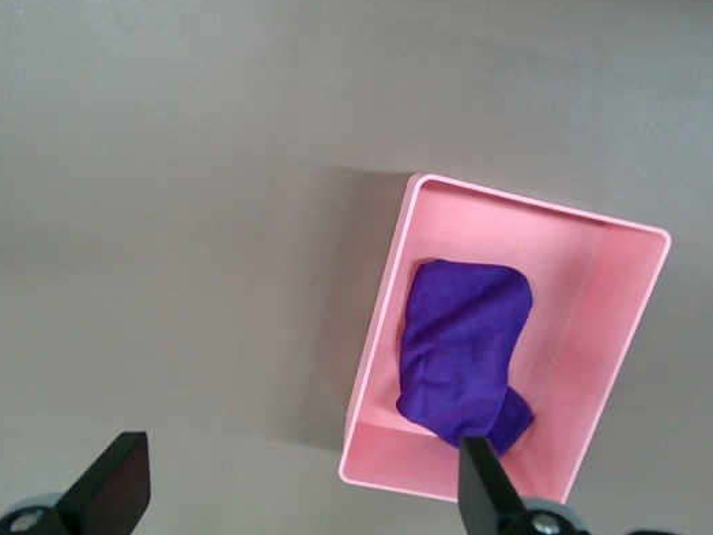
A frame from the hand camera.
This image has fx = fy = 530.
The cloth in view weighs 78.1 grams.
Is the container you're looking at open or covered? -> It is open, with no lid on it.
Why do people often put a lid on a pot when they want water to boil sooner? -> The lid traps heat and steam, so the water heats up faster.
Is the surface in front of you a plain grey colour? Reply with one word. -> Yes
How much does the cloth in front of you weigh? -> The cloth weighs 78.1 grams.
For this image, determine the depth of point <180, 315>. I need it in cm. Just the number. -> 58.6
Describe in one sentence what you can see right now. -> A purple cloth lies inside a pink rectangular bin on a plain grey surface, with dark gripper fingers at the bottom edge.
